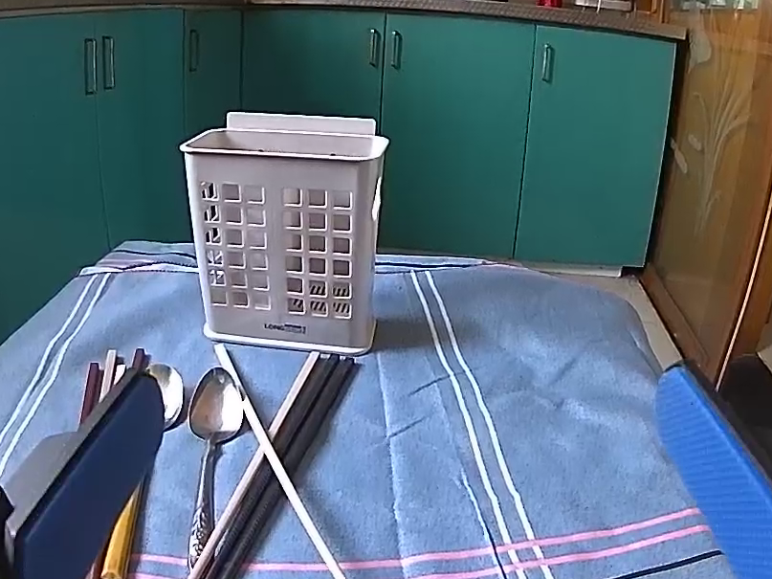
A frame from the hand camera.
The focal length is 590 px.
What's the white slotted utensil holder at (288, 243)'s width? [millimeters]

139 mm

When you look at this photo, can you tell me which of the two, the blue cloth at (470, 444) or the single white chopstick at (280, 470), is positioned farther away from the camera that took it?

the blue cloth

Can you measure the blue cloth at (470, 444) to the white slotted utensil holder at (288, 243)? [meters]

0.188 m

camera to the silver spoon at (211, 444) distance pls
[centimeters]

33.0 cm

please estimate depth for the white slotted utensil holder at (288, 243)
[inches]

16.4 in

